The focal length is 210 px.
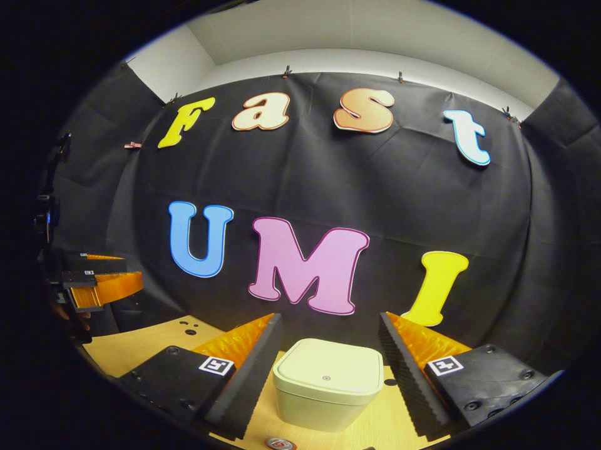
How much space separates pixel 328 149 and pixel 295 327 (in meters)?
0.666

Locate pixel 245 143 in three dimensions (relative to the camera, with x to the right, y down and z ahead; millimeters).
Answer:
(-207, -327, 645)

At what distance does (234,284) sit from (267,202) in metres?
0.339

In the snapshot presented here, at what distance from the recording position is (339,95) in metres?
0.591

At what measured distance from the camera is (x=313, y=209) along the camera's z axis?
1.873 feet

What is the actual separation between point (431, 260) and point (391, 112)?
0.565 meters

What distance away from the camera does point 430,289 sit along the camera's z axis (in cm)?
46.2

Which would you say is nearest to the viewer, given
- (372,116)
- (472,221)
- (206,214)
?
(472,221)

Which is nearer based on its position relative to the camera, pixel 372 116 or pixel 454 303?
pixel 454 303

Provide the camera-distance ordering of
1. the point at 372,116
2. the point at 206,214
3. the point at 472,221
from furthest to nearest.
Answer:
the point at 206,214 → the point at 372,116 → the point at 472,221

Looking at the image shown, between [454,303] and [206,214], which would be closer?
[454,303]

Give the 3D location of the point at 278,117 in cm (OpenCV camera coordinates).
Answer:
(-9.7, -44.3, 63.7)

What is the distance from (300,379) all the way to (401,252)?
0.436 meters

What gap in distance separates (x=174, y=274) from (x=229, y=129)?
69.1cm

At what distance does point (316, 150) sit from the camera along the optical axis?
59.2 centimetres

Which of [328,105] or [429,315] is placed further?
[328,105]

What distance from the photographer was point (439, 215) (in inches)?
18.38

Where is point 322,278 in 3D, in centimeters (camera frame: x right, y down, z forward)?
(6.0, 17.2, 55.0)

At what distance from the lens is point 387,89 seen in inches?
21.46

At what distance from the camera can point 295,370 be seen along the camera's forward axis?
28.2cm

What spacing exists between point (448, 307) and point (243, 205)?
29.63 inches

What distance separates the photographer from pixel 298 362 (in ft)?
1.035

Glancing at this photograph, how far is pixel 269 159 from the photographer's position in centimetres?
62.3
